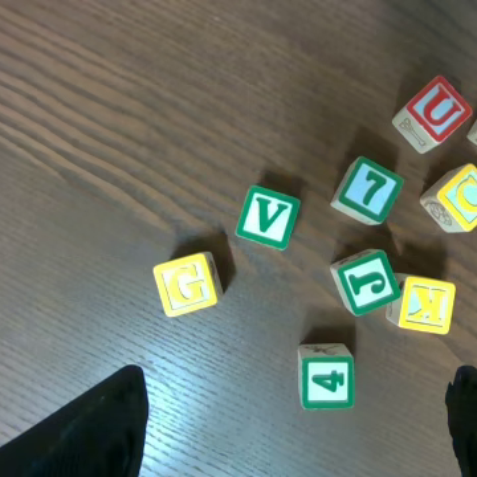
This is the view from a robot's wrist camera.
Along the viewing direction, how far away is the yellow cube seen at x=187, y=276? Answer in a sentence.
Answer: The yellow cube seen at x=187, y=276 sits about 0.242 metres away.
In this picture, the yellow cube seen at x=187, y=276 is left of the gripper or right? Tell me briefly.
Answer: Left, no doubt.
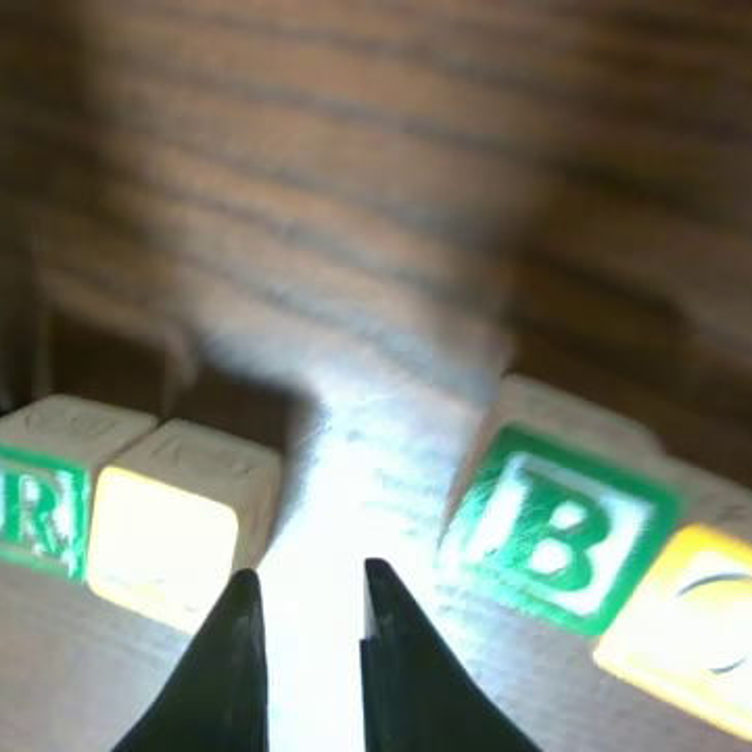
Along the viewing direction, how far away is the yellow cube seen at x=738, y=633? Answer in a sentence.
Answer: The yellow cube seen at x=738, y=633 sits about 0.106 metres away.
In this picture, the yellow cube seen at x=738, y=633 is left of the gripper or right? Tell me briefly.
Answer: Right, no doubt.
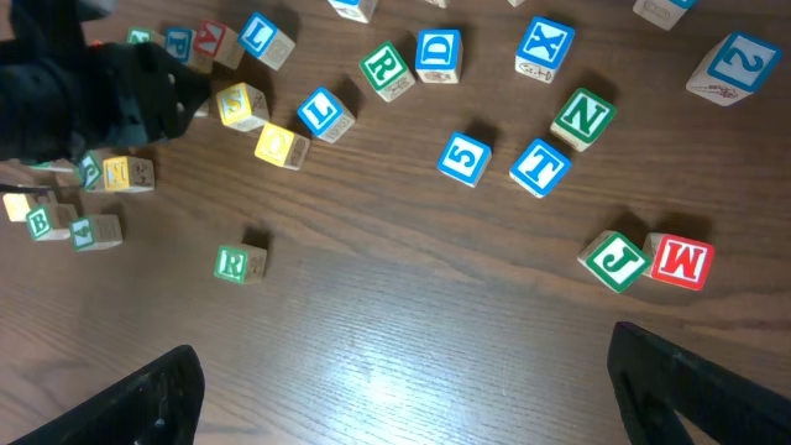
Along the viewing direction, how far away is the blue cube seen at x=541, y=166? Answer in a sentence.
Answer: The blue cube seen at x=541, y=166 sits about 0.276 metres away.
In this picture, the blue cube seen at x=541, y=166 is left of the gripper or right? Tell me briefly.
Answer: Right, no doubt.
